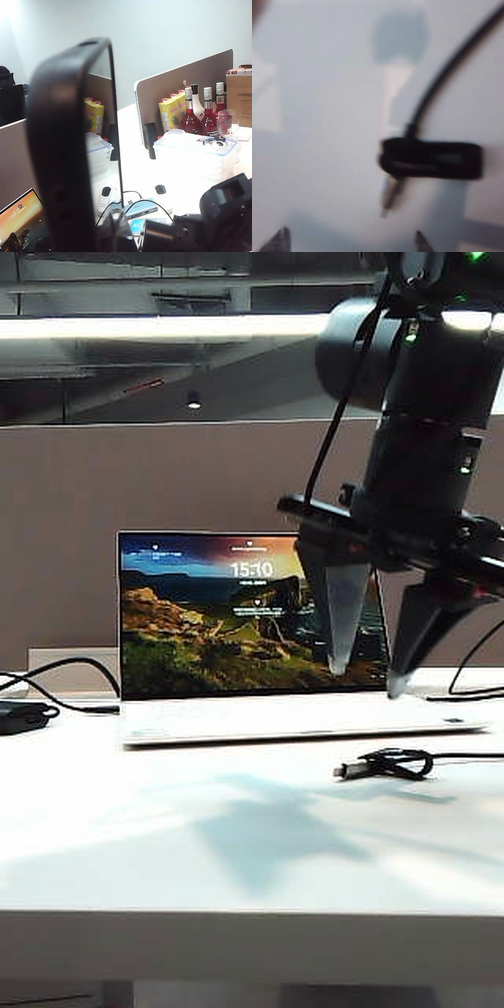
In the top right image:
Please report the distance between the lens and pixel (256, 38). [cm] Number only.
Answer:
16
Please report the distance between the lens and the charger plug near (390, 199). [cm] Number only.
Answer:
16
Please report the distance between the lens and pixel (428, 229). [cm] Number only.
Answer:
16
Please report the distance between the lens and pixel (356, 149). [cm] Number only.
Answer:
16
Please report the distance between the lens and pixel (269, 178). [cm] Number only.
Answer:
19
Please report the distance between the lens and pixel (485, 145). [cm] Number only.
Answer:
14
